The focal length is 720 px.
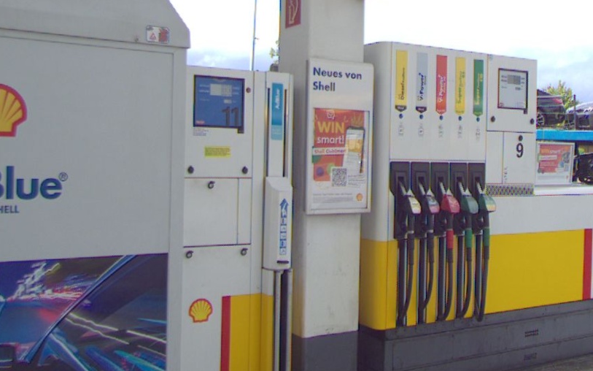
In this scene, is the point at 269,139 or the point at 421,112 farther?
the point at 421,112

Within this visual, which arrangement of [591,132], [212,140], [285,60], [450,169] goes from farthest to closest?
[591,132]
[450,169]
[285,60]
[212,140]

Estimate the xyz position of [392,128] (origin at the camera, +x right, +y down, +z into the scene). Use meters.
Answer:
(0.60, -0.34, 4.44)

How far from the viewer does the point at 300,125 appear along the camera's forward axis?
4.15 metres

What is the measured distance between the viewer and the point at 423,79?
4.55 meters

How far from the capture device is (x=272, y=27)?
13.6ft

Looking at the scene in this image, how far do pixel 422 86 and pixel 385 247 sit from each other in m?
1.02

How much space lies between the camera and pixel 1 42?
3202 mm

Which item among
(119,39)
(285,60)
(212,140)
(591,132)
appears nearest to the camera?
(119,39)

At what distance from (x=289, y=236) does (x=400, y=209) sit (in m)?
0.69

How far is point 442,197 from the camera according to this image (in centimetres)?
453

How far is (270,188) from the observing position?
156 inches

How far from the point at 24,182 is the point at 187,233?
0.87m

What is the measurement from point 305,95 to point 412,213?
98cm

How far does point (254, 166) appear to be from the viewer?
405 centimetres

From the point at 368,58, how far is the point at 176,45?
4.34 feet

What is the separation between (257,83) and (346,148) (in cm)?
67

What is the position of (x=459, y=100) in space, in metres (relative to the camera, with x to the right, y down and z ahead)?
(1.10, -0.55, 4.72)

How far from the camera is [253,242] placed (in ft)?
13.3

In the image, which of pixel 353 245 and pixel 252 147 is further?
pixel 353 245

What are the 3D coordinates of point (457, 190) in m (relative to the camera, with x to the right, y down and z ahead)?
(1.07, 0.03, 4.71)

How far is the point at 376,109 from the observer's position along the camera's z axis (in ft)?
14.3

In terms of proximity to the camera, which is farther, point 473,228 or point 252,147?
point 473,228
